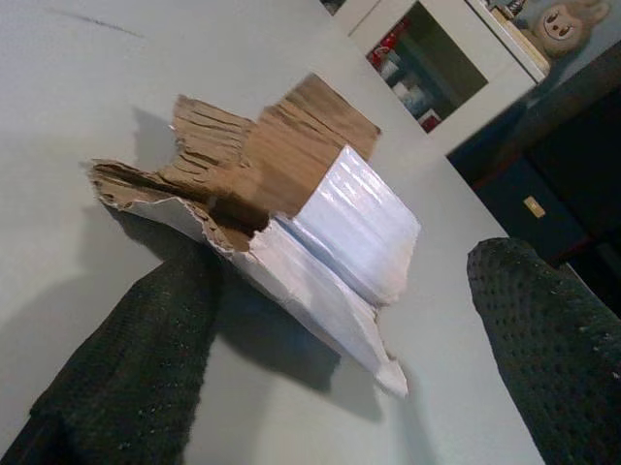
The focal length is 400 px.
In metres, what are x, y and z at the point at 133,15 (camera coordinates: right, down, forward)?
(-0.078, -0.097, 0.172)

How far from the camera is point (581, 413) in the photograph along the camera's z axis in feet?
0.198

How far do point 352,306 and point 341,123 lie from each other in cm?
8.4

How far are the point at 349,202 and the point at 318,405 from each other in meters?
0.064

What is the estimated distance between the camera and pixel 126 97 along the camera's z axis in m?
0.138

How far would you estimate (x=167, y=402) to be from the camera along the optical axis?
6.6 cm

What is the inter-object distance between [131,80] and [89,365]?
4.77 inches

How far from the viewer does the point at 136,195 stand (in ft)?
0.348

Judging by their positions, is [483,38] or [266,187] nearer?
[266,187]

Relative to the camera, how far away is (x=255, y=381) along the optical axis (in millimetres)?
105

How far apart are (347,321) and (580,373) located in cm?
6.0

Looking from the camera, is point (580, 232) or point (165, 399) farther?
point (580, 232)

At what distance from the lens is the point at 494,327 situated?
0.087 metres

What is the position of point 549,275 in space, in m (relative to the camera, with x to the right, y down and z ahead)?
(0.047, 0.008, 0.076)

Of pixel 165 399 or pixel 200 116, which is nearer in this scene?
pixel 165 399

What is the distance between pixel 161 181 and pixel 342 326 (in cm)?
6.3

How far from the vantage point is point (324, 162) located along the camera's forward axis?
14.2 centimetres

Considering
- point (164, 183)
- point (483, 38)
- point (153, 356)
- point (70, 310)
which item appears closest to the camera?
point (153, 356)

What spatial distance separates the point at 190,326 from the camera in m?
0.075

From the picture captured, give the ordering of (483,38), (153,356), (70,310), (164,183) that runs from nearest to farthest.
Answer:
(153,356) → (70,310) → (164,183) → (483,38)

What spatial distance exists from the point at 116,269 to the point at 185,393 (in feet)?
0.130

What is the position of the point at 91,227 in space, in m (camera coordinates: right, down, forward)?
(-0.054, -0.002, 0.097)

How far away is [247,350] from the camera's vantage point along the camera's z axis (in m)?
0.110
